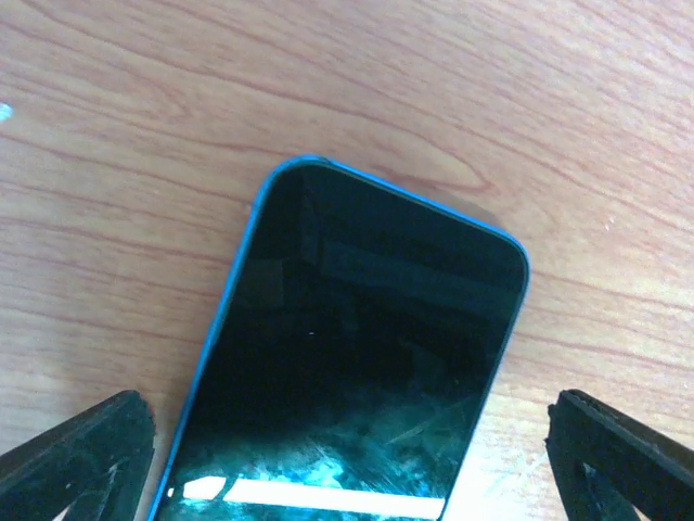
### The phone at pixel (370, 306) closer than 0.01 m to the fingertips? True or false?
false

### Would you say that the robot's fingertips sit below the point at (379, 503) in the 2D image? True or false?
false

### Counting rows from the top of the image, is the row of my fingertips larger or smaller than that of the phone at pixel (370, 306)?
larger

